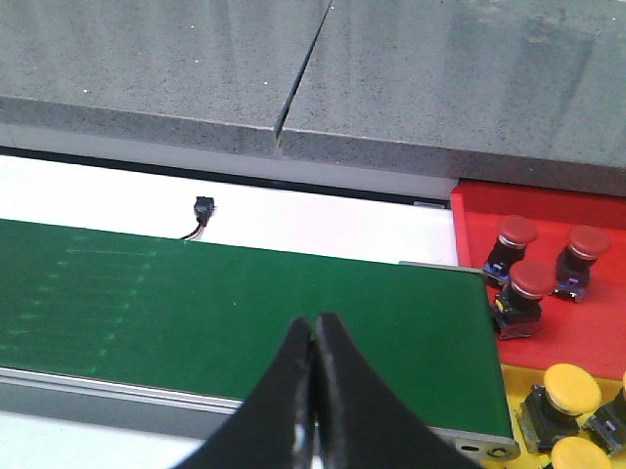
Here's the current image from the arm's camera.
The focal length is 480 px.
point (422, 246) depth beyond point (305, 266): 12 centimetres
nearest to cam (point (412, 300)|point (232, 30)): point (412, 300)
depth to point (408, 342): 37 centimetres
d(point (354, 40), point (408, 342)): 53 centimetres
